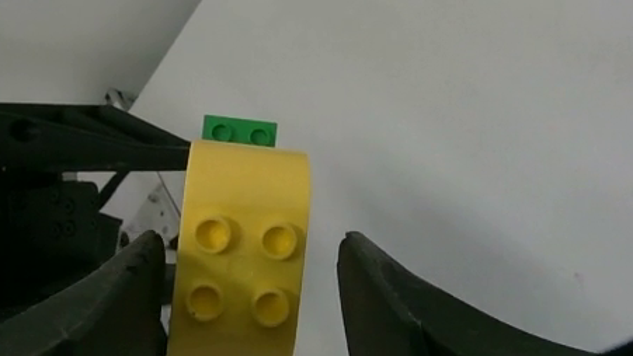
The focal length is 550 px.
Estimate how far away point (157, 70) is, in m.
0.798
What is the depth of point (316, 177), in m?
0.547
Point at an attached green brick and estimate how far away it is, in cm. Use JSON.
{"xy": [225, 129], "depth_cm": 19.4}
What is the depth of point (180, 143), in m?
0.234
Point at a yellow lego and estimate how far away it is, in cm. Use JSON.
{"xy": [246, 202], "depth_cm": 13.7}
